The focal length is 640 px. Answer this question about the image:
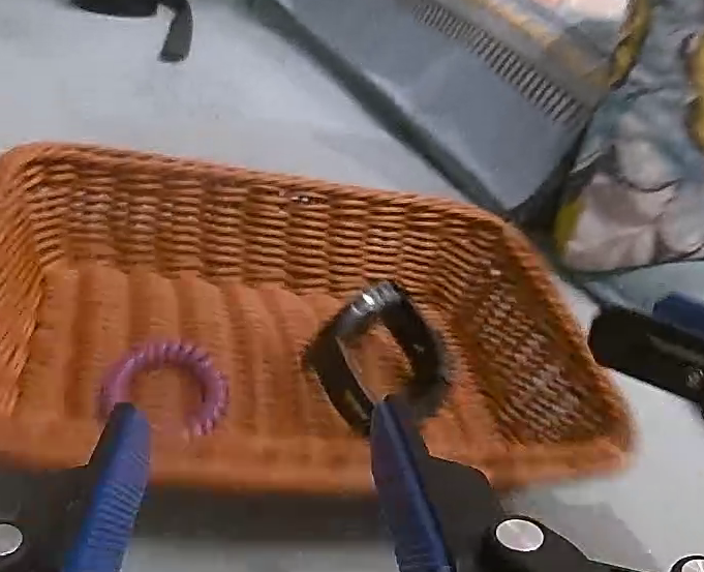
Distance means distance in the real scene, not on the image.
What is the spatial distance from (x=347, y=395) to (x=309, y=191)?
0.418 feet

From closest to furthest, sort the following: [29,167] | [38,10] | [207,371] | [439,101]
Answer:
[207,371]
[29,167]
[439,101]
[38,10]

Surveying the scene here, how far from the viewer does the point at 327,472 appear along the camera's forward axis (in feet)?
0.652

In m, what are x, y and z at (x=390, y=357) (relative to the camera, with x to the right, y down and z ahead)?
(0.019, 0.035, 0.314)

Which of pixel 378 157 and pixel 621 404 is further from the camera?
pixel 378 157

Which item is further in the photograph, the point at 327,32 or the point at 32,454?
the point at 327,32

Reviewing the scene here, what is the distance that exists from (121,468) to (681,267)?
20.82 inches

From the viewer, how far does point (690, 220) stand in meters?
0.483

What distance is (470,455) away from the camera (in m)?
0.223

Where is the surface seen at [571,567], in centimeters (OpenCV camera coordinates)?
(2.9, 3.5, 7.2)

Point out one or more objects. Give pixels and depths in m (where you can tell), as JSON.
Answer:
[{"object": "orange wicker basket", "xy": [78, 238], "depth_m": 0.317}, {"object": "purple spiral hair tie", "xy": [165, 388]}, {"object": "black strap", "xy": [134, 0], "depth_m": 0.843}, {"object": "black wristwatch", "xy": [379, 347]}]

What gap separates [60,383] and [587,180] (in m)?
0.431

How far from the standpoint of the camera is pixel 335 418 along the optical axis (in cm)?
28.0

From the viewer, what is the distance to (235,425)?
259 mm

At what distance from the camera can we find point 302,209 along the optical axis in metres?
0.348

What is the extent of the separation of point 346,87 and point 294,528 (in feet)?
2.186

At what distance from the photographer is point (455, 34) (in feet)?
2.220

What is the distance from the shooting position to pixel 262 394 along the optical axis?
0.280 m
